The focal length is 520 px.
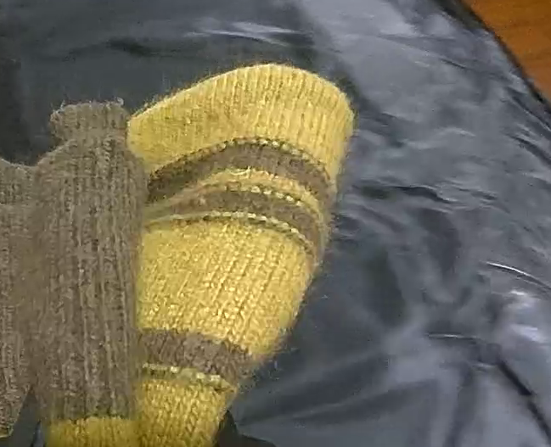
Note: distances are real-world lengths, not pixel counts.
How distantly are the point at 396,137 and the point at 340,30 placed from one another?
3.39 inches

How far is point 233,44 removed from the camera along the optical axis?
0.977 feet

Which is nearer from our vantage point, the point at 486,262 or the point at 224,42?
the point at 486,262

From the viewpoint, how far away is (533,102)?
0.864 ft

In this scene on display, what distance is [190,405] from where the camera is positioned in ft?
0.332

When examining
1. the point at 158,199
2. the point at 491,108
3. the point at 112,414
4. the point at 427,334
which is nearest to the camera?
the point at 112,414

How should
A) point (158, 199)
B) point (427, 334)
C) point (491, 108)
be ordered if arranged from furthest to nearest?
point (491, 108) → point (427, 334) → point (158, 199)

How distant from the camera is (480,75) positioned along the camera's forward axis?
27.3 cm

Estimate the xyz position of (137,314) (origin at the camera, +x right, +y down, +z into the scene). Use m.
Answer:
(-0.031, 0.020, 0.113)

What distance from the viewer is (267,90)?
0.508 ft

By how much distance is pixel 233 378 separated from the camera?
0.109 m

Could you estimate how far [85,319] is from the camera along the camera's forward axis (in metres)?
0.112

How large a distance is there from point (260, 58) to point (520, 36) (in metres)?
1.271

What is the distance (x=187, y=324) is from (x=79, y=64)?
0.251 m

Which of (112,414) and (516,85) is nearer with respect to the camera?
(112,414)

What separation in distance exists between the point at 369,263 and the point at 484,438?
8.7cm

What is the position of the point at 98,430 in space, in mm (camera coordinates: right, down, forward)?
(-34, 42, 95)

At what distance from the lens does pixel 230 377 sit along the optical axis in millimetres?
108

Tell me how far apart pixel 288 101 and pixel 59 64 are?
8.70 inches

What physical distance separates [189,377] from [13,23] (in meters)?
0.351

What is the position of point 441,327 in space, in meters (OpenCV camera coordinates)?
(0.070, 0.041, 0.207)

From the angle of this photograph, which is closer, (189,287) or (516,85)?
(189,287)

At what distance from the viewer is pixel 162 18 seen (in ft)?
1.045
